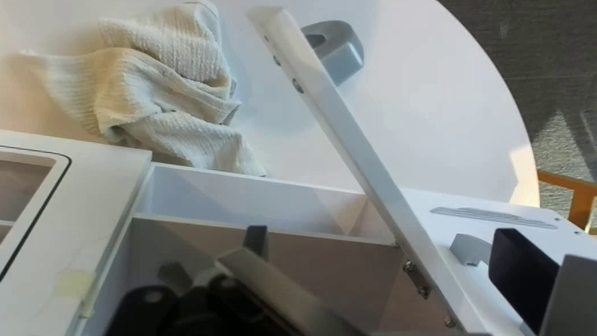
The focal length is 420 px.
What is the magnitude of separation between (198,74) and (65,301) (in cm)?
27.2

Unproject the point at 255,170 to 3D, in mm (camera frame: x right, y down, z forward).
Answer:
(-52, 3, 507)

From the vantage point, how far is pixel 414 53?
1.644 feet

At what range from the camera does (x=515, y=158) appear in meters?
0.575

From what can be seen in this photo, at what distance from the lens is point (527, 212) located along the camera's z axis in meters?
0.504

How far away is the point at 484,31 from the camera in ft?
4.114

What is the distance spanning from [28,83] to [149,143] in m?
0.138

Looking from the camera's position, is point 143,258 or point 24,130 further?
point 24,130

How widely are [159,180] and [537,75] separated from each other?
1301 mm

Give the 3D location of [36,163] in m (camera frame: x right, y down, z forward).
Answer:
(-0.227, -0.003, 0.367)

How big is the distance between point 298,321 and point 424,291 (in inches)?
11.07

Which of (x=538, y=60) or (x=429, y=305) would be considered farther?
(x=538, y=60)

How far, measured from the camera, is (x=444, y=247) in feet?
1.213

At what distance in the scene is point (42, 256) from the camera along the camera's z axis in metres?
0.245

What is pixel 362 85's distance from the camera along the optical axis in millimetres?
504

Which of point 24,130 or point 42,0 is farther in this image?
point 24,130

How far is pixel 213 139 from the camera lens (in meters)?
0.474
